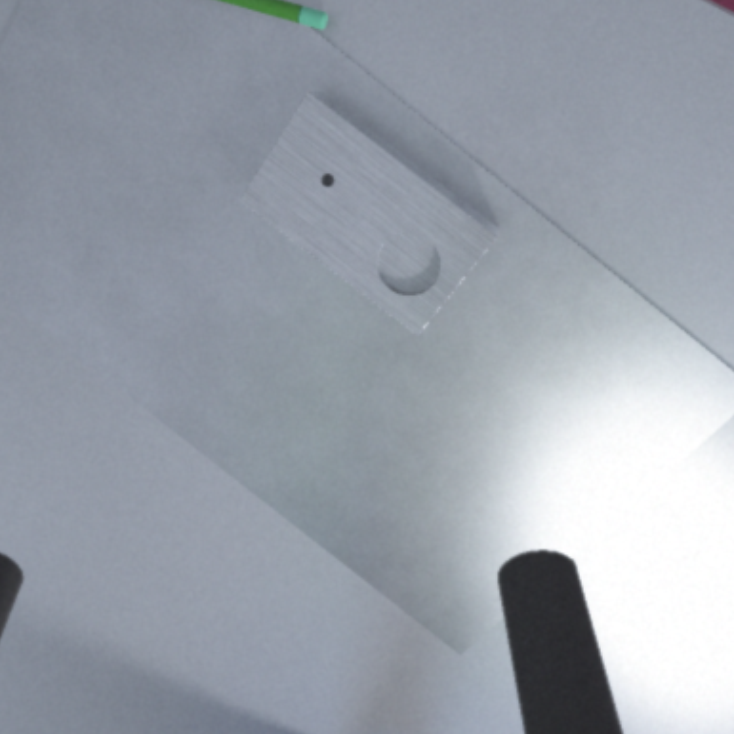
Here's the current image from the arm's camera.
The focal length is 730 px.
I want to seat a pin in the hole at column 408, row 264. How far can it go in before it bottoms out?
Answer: ~0.007 m
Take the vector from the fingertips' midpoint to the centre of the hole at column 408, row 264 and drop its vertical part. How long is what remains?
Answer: ~0.039 m
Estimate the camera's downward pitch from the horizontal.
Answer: ~67 degrees
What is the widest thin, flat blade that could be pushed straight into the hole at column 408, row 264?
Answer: ~0.036 m
